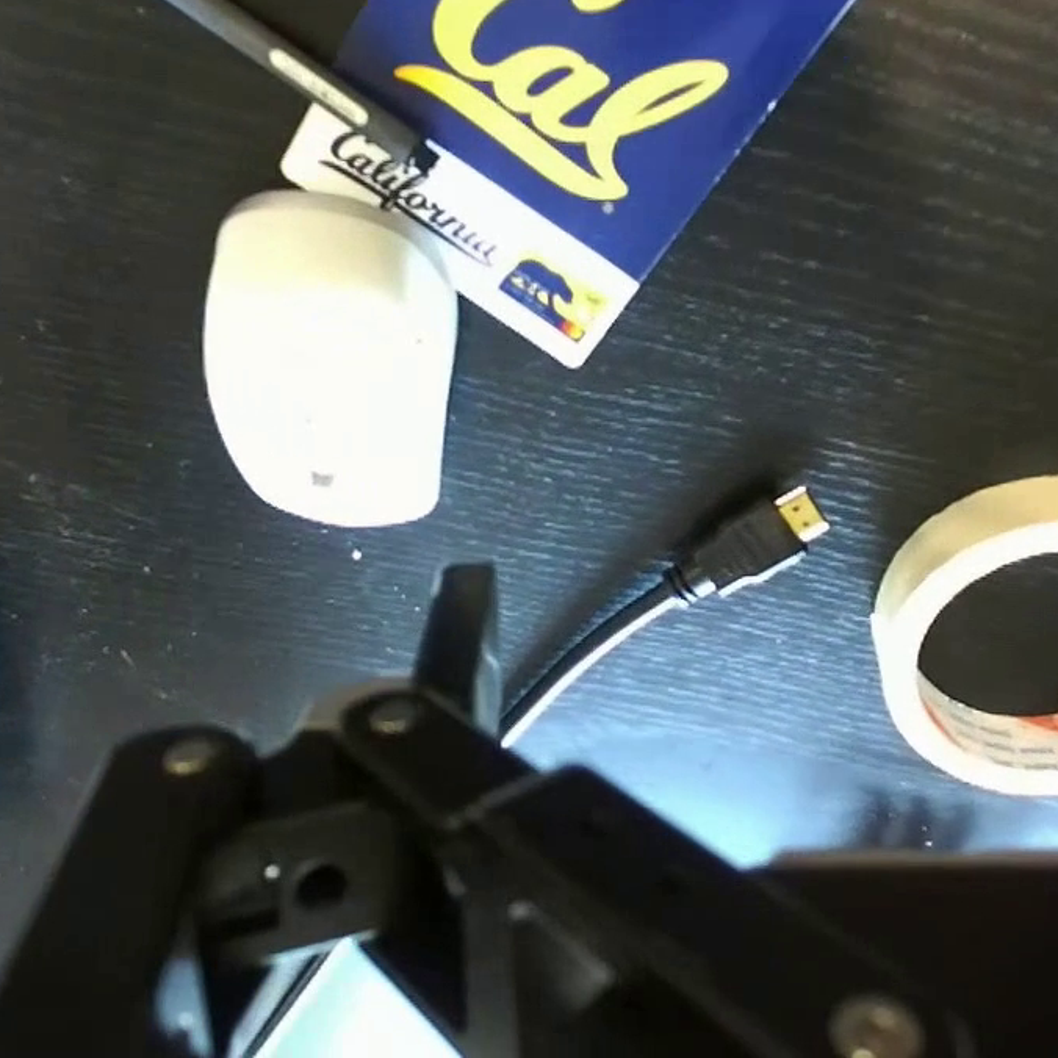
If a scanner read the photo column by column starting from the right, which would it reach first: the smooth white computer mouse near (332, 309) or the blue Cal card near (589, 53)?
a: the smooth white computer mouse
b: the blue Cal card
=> b: the blue Cal card
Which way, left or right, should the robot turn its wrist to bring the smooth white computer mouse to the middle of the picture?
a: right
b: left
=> b: left
